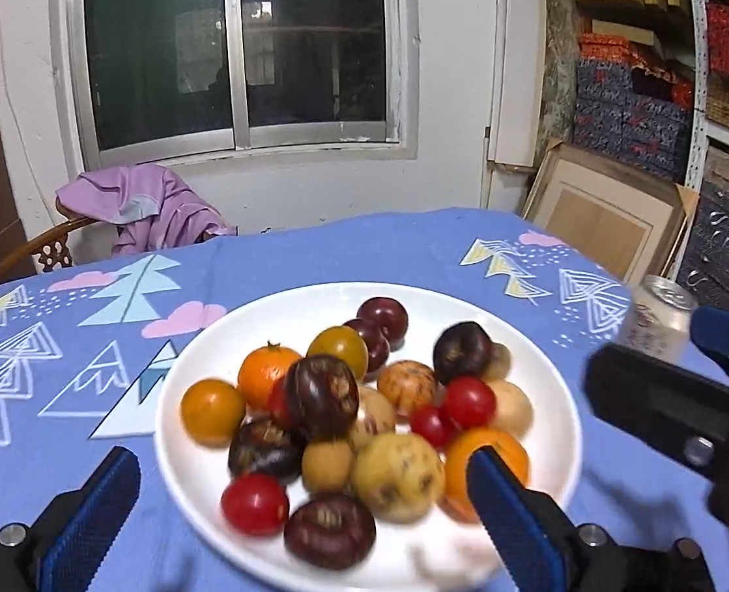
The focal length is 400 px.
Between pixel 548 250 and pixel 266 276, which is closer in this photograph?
pixel 266 276

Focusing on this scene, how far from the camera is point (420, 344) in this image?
0.31 metres

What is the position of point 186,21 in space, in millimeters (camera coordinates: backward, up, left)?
(-1013, 946, 536)

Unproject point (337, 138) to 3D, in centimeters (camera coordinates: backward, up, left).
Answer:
(-134.9, 56.1, 8.2)

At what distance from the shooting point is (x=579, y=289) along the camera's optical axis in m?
0.43

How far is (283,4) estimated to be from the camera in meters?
1.07

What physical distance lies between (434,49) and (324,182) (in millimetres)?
622

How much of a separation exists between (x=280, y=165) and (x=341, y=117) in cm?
30.9

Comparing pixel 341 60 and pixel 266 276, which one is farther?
pixel 341 60

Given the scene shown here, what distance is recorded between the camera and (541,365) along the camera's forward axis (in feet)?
0.86

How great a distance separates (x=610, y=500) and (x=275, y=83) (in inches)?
54.89

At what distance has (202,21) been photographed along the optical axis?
1.03m

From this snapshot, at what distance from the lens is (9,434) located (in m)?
0.20

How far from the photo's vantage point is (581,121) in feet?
4.32

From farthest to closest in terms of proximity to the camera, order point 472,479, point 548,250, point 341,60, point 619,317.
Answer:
point 341,60, point 548,250, point 619,317, point 472,479

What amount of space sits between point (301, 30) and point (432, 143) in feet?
1.97

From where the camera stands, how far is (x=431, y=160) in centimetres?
137.9

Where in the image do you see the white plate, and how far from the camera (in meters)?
(556, 465), 0.192 meters
